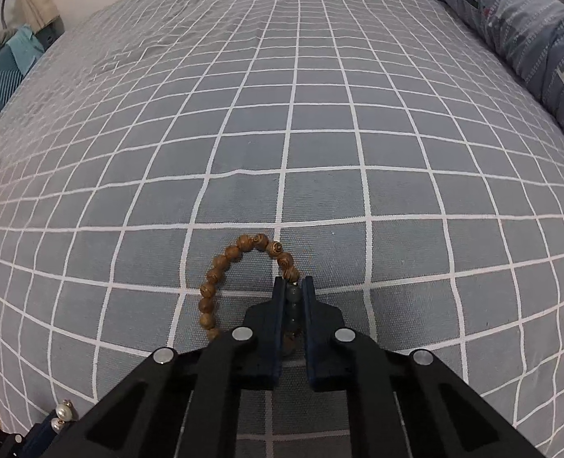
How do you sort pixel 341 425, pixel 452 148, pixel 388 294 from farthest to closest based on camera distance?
pixel 452 148, pixel 388 294, pixel 341 425

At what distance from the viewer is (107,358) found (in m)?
0.10

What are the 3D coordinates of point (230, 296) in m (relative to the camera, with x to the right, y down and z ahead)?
(-0.025, 0.032, 0.116)

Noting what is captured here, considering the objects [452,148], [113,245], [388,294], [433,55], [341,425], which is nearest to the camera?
[341,425]

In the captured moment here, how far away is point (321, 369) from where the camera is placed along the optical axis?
66 mm

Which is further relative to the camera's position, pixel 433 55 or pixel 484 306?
pixel 433 55

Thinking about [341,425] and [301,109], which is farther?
[301,109]

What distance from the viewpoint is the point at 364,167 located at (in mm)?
149

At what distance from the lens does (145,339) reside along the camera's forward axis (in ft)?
0.35

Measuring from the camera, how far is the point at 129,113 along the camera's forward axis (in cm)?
20.5

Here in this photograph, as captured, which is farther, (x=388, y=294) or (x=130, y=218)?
(x=130, y=218)

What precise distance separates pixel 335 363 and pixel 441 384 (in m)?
0.03

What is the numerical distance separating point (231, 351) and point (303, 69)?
0.25 m

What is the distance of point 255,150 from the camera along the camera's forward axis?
0.16 m

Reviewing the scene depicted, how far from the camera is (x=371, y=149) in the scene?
0.16 meters

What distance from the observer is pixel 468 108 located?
0.19 m

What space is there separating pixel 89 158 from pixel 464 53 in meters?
0.56

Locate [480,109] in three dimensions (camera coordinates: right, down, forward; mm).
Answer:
(213, -129, 186)

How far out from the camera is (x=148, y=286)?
0.12 metres

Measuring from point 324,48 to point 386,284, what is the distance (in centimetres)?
28.7

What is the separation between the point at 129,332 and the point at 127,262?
4.1 centimetres

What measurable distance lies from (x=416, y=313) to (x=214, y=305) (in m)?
0.10

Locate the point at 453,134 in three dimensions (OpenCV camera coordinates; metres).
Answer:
(0.143, -0.080, 0.165)
